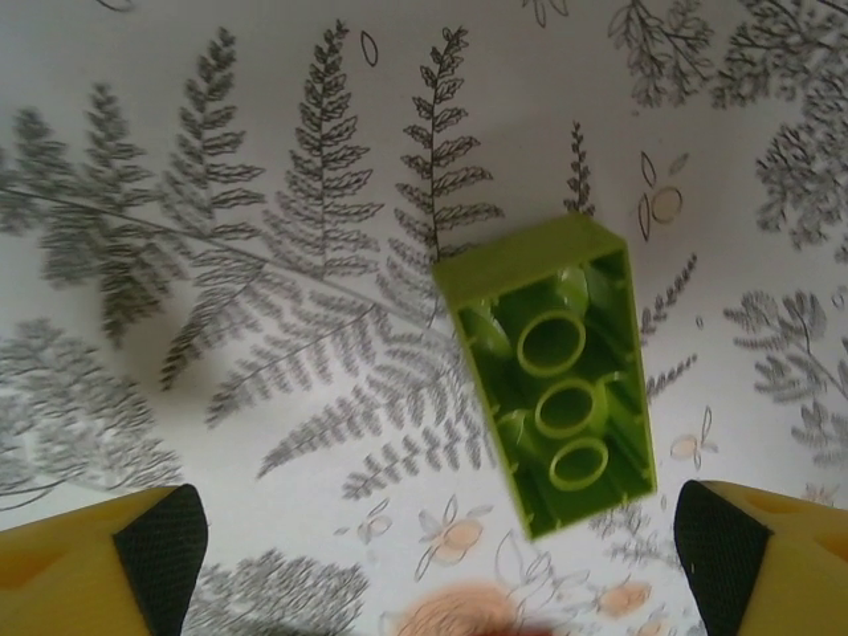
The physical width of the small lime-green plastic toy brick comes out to 30 mm.
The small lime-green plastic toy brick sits 92 mm from the camera.
